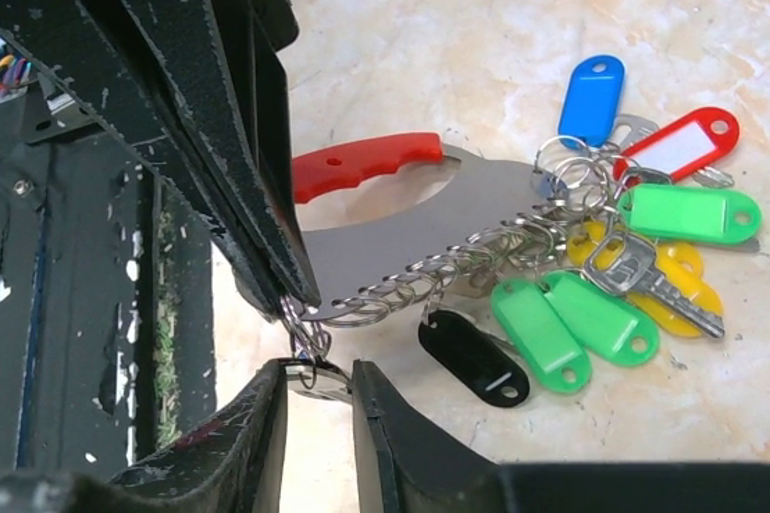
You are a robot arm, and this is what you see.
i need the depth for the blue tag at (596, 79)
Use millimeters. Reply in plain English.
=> The camera sees the blue tag at (596, 79) at a depth of 235 millimeters.
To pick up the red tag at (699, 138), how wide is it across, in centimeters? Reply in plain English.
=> For the red tag at (699, 138), the width is 2.2 centimeters.
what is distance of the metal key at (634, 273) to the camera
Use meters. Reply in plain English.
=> From the lens, the metal key at (634, 273) is about 0.205 meters away.
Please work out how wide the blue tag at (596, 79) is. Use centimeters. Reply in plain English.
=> Edge to edge, the blue tag at (596, 79) spans 2.1 centimeters.
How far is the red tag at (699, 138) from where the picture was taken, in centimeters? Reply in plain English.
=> Measured from the camera, the red tag at (699, 138) is 21.8 centimeters away.
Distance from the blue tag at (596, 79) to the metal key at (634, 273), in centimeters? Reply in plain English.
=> Straight-line distance, the metal key at (634, 273) to the blue tag at (596, 79): 9.1 centimeters.
